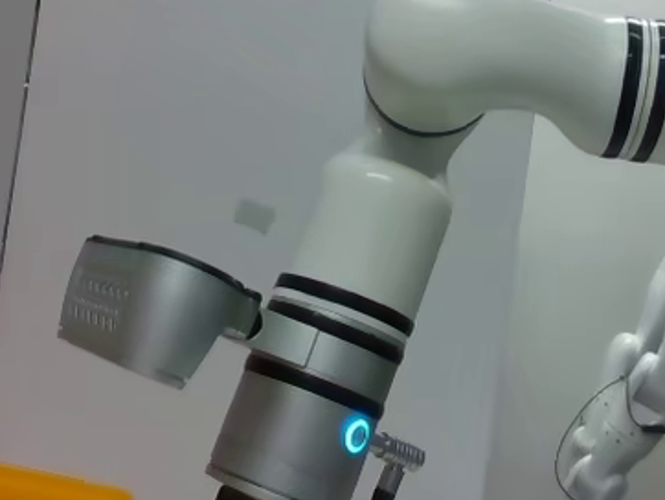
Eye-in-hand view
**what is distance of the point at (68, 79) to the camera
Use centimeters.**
Approximately 88.2 centimeters.

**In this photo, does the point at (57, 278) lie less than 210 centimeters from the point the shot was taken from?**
Yes.

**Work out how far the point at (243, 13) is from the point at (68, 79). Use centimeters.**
Approximately 15.0 centimeters.

